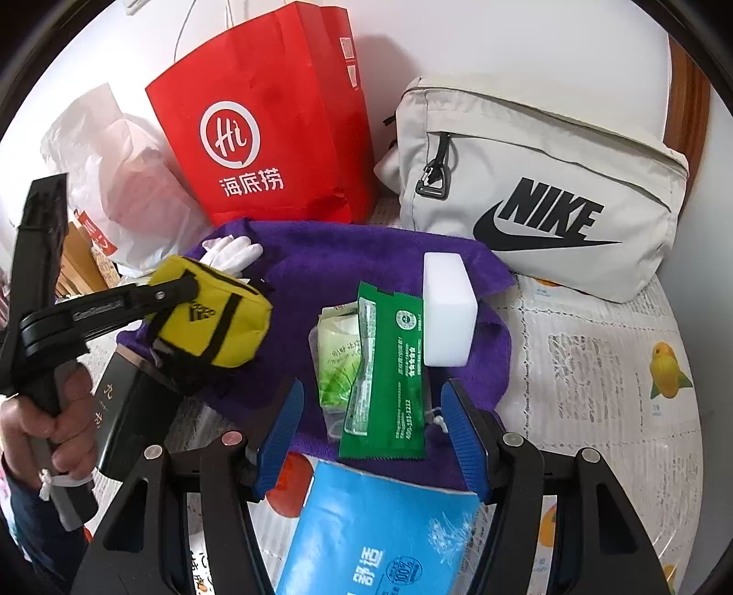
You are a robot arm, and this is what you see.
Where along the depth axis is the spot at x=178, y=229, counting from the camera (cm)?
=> 33.3 cm
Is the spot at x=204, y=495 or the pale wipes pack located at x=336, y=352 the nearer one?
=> the spot at x=204, y=495
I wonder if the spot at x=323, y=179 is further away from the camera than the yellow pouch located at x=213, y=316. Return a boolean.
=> true
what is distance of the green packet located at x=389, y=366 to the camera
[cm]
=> 18.7 cm
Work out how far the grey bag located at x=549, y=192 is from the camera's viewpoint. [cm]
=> 18.8 cm
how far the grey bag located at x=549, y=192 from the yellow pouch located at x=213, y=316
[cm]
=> 29.1 cm
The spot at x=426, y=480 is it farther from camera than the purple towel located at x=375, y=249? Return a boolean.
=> false
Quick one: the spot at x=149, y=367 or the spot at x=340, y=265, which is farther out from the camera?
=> the spot at x=340, y=265
